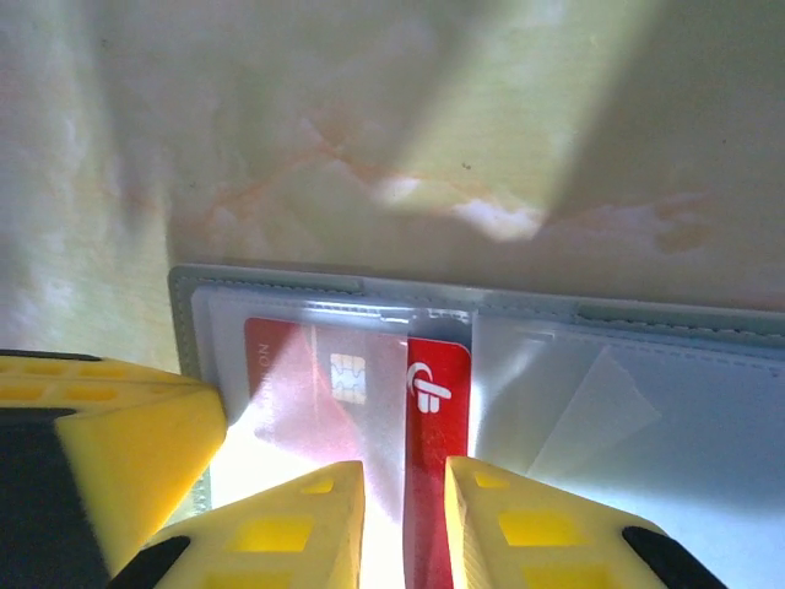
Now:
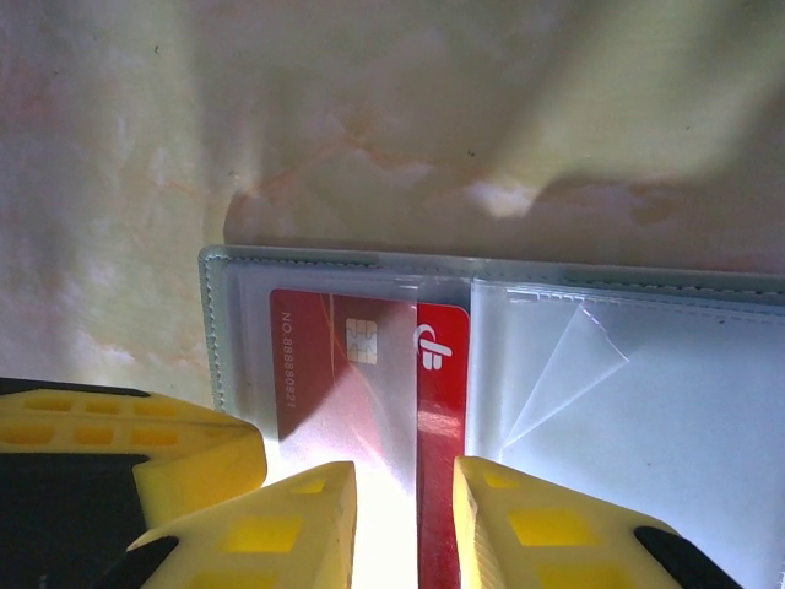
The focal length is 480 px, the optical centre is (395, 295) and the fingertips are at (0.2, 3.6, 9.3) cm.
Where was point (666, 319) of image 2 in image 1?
[704, 369]
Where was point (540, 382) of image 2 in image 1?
[554, 433]
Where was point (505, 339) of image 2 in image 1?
[513, 383]
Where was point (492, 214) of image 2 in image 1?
[492, 237]
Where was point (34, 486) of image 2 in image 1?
out of view
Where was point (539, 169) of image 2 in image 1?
[546, 187]
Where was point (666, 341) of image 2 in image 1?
[704, 395]
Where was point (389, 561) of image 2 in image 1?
out of view
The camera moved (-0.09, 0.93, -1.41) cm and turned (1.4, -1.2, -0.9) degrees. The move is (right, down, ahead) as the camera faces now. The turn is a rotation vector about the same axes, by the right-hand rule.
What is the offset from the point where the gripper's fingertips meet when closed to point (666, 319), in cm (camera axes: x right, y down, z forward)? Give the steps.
Match in image 1: (704, 369)
Lens distortion: small
Corrected for the turn = (704, 369) rotated by (-1.4, 1.2, 0.9) degrees = (718, 387)
Parallax in y = 387 − 319 = 68 px
Pixels from centre = 387 − 295 = 92 px
Depth = (focal length × move down − pixels from centre × move ahead) / parallax = (480 × 0.93 − 92 × (-1.41)) / 68 = (446.4 − (-129.72)) / 68 = 576.12 / 68 = 8.5 cm
Right of the camera = (x − centre x) × depth / focal length = (666 − 395) × 8.5 / 480 = 4.8 cm
Down from the camera = (y − centre y) × depth / focal length = (319 − 295) × 8.5 / 480 = 0.4 cm
Offset = (right, down, depth) − fingertips = (4.8, 0.4, 8.5) − (0.2, 3.6, 9.3) = (4.6, -3.2, -0.8) cm
Is that point where the fingertips would close? no
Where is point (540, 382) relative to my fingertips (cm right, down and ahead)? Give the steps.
Match in image 1: (554, 433)
Lens distortion: small
Corrected for the turn = (554, 433) rotated by (-1.4, 1.2, 0.9) degrees = (564, 449)
Parallax in y = 449 − 382 = 67 px
Pixels from centre = 449 − 295 = 154 px
Depth = (focal length × move down − pixels from centre × move ahead) / parallax = (480 × 0.93 − 154 × (-1.41)) / 67 = (446.4 − (-217.14)) / 67 = 663.54 / 67 = 9.9 cm
Right of the camera = (x − centre x) × depth / focal length = (540 − 395) × 9.9 / 480 = 3.0 cm
Down from the camera = (y − centre y) × depth / focal length = (382 − 295) × 9.9 / 480 = 1.8 cm
Offset = (right, down, depth) − fingertips = (3.0, 1.8, 9.9) − (0.2, 3.6, 9.3) = (2.8, -1.8, 0.6) cm
Is that point where the fingertips would close? maybe
